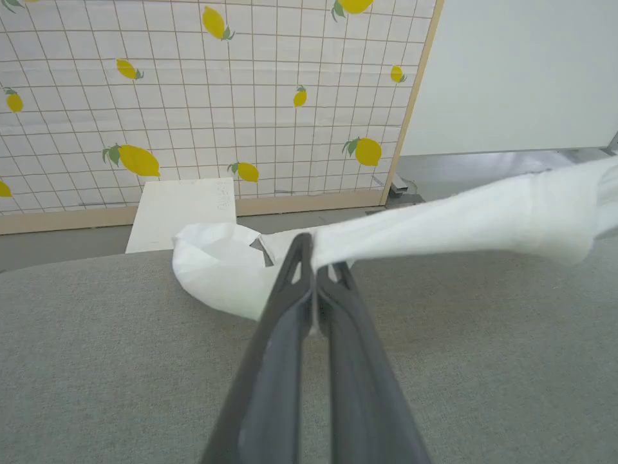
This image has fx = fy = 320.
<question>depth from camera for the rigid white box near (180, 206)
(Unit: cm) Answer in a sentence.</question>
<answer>The estimated depth of the rigid white box near (180, 206) from the camera is 73.9 cm.</answer>
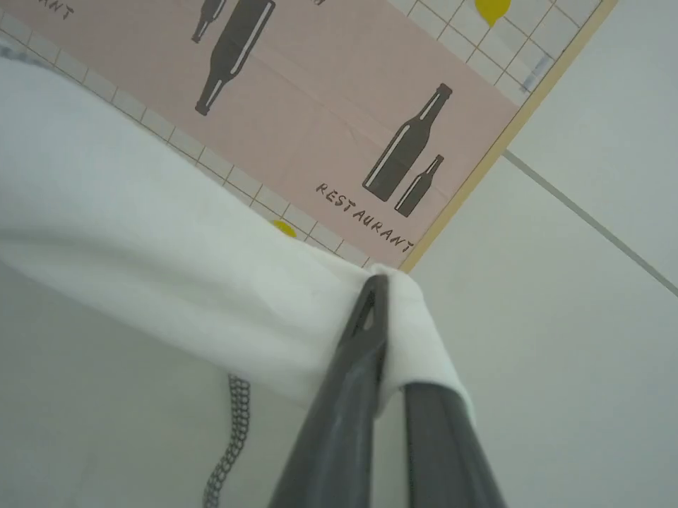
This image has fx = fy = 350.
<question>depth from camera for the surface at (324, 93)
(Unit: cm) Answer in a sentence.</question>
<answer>The estimated depth of the surface at (324, 93) from the camera is 48.7 cm.</answer>
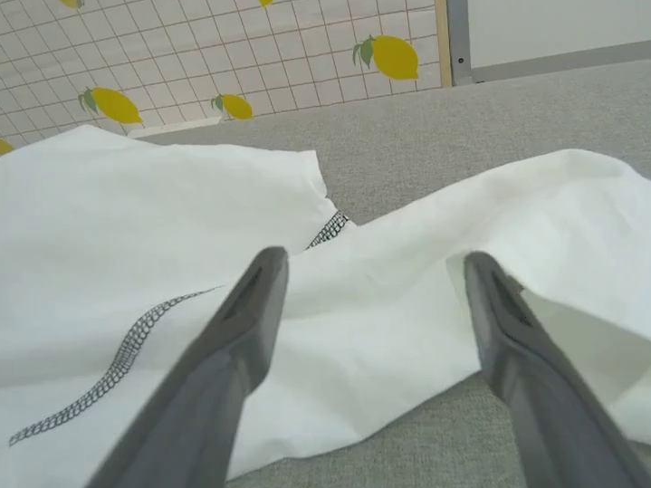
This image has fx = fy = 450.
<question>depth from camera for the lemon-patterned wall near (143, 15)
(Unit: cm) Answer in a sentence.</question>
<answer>The estimated depth of the lemon-patterned wall near (143, 15) from the camera is 80.2 cm.</answer>
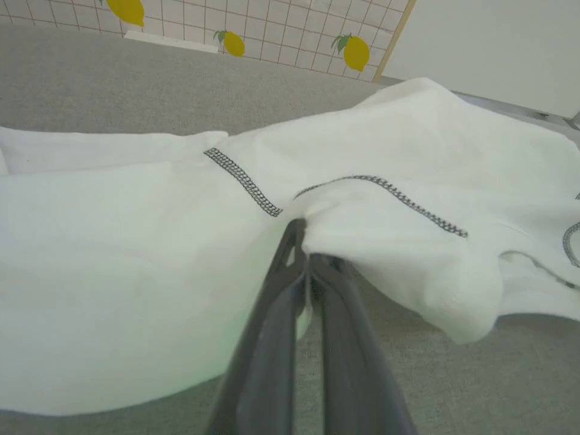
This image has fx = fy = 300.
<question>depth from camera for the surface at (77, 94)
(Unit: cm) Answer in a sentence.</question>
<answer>The estimated depth of the surface at (77, 94) from the camera is 22.7 cm.</answer>
